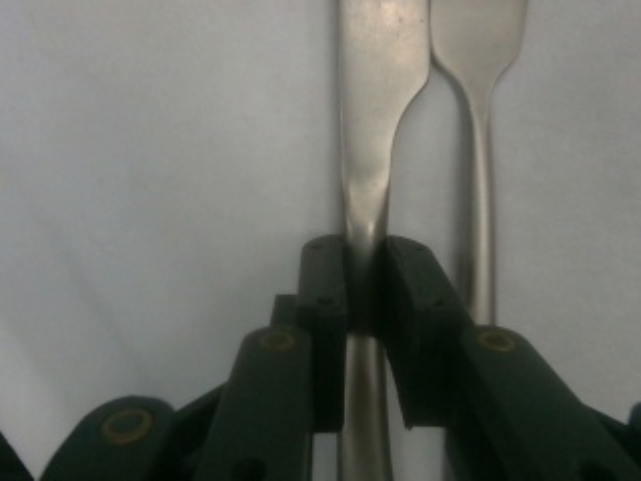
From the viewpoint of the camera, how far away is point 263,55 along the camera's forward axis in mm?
105

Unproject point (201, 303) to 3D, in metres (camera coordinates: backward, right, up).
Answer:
(-0.113, -0.031, -0.016)

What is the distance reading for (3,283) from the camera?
11.3cm

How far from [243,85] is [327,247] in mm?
47

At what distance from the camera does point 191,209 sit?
0.110m

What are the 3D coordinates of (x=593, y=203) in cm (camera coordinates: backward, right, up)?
(-10.9, 6.9, 0.9)

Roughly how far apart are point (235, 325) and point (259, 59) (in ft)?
0.220

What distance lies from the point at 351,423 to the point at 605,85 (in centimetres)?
10.1

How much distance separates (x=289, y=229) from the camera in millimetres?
110

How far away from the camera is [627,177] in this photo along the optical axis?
108 millimetres

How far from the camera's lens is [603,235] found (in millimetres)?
111

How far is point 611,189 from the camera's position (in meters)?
0.109

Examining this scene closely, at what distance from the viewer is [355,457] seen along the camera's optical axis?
9.4 centimetres

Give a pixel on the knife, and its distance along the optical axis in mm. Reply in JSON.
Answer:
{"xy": [367, 151], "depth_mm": 93}

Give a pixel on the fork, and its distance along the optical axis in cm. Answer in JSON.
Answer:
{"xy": [479, 151], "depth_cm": 10.7}

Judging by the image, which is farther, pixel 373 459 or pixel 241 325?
pixel 241 325
